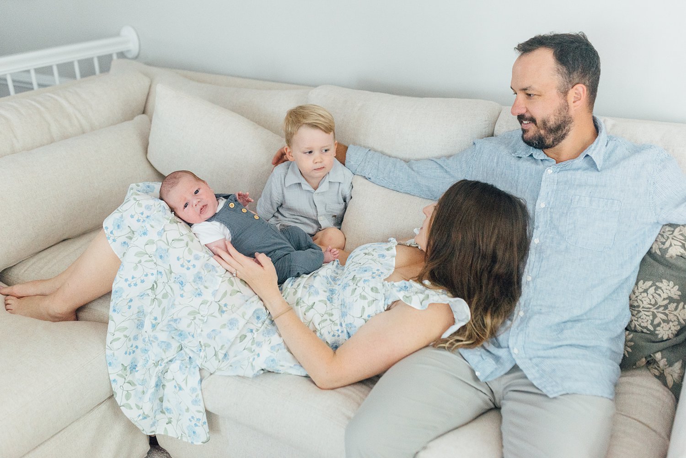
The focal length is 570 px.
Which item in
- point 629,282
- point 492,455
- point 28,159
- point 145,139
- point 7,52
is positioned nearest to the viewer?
point 492,455

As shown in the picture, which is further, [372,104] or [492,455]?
[372,104]

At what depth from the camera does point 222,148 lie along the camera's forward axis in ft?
7.24

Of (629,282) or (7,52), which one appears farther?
(7,52)

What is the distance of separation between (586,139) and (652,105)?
1.59 feet

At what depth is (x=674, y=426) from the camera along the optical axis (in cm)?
125

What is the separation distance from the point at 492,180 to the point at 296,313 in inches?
29.4

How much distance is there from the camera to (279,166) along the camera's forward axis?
2.09 meters

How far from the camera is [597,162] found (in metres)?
1.59

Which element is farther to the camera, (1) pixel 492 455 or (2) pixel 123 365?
(2) pixel 123 365

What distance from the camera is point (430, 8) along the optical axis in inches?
88.8

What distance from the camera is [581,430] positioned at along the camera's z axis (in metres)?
1.29

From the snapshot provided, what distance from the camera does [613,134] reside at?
1767 millimetres

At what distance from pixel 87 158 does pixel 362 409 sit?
1.43 metres

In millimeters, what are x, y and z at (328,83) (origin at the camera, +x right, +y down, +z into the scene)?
(-68, -683, 2678)

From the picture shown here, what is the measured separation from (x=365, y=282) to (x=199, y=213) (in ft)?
1.87

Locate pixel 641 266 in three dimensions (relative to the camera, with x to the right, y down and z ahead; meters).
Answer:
(0.82, 0.10, 1.57)

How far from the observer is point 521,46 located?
167cm

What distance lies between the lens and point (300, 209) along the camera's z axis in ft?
6.82

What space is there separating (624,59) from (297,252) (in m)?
1.30

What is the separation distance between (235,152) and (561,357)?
1.38 metres

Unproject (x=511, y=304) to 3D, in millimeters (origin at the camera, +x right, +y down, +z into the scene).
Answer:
(441, 199, 1490)

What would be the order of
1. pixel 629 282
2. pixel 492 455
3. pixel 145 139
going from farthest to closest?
1. pixel 145 139
2. pixel 629 282
3. pixel 492 455
